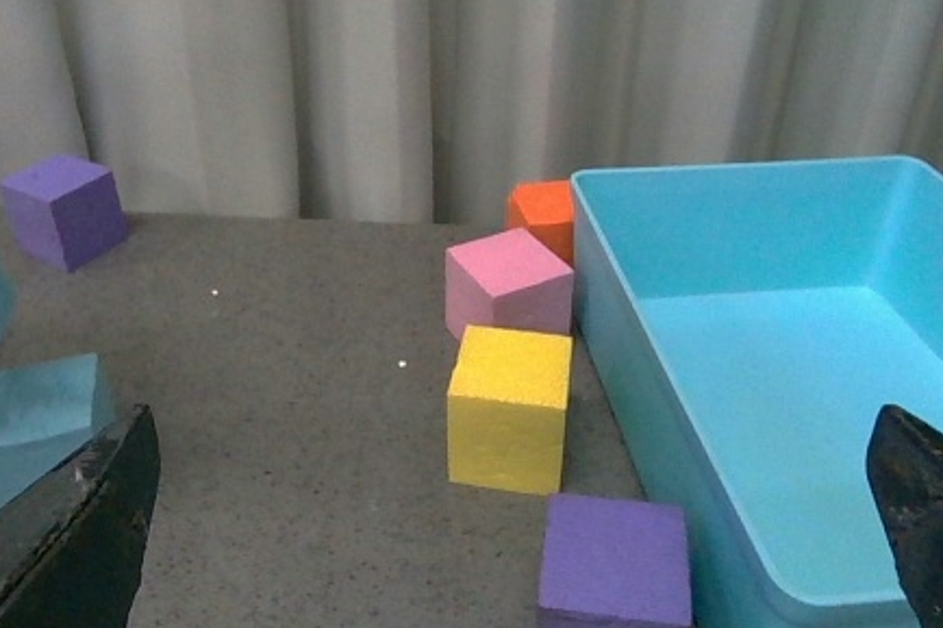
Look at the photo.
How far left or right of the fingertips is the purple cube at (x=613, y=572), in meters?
Right by 0.066 m
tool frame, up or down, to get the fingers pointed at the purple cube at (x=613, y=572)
Down
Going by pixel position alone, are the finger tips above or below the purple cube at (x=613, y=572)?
Above
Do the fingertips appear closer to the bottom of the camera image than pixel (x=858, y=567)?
No
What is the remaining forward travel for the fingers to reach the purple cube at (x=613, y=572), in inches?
6.0 in
